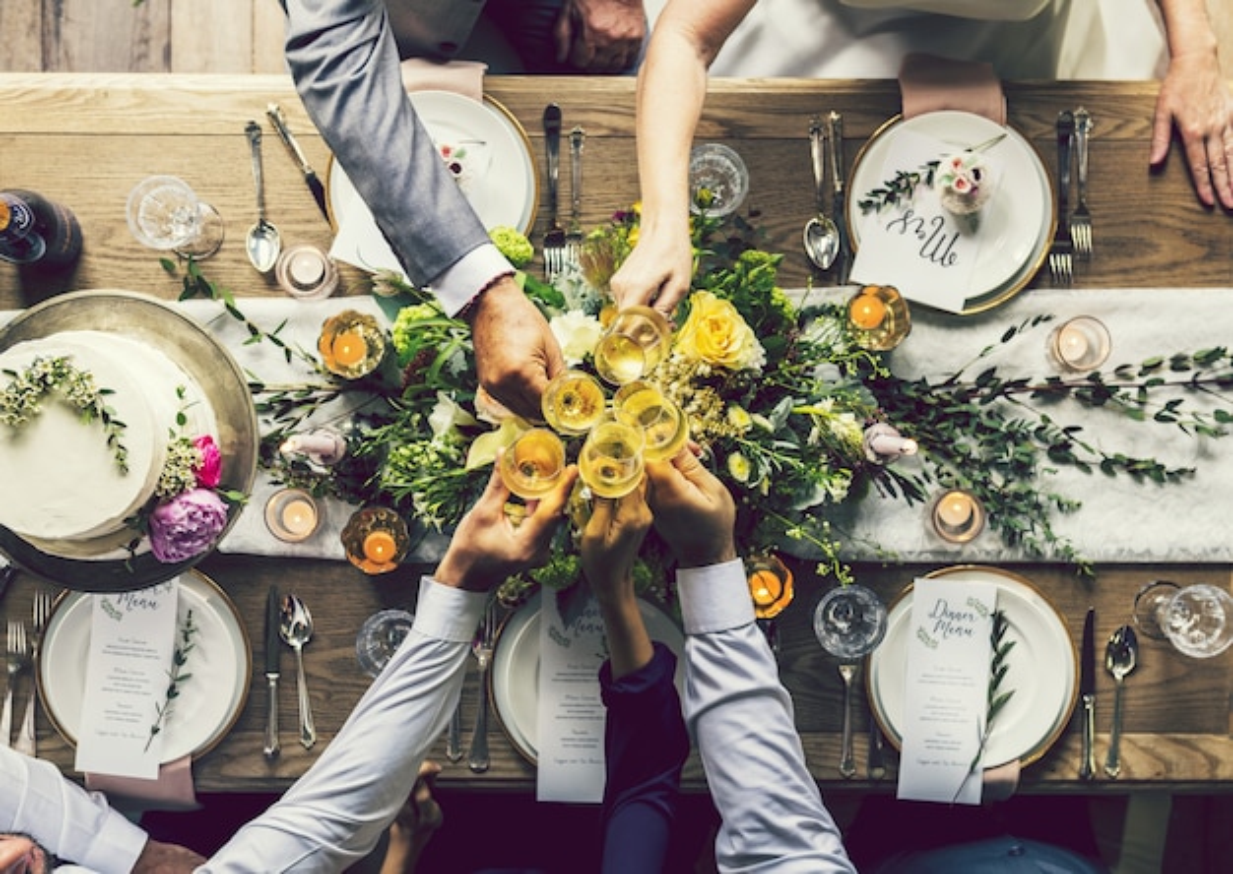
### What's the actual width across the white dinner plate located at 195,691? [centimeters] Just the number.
26

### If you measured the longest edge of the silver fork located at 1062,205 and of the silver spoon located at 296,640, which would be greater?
silver fork

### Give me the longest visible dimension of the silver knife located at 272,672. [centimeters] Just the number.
21

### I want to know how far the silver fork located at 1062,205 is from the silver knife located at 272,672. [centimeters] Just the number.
115

